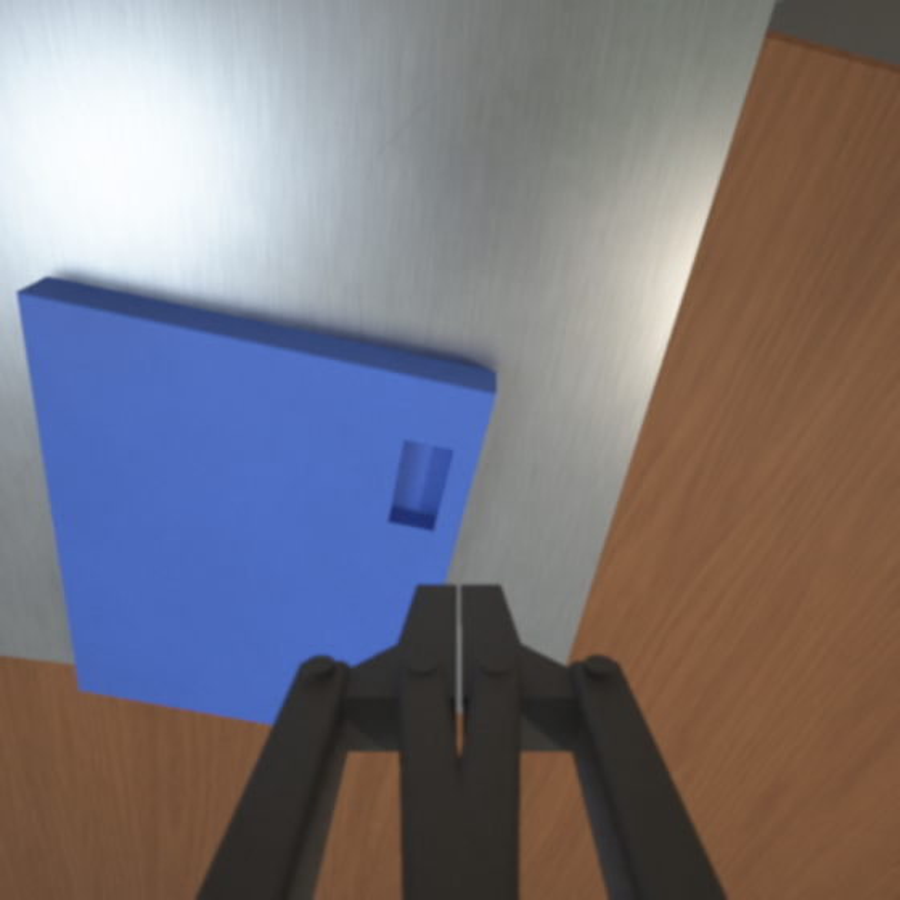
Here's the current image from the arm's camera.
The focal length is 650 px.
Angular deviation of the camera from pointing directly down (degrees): 32
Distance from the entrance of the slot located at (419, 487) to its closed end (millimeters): 10
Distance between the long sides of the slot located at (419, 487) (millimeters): 19
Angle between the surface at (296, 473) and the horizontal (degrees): 0
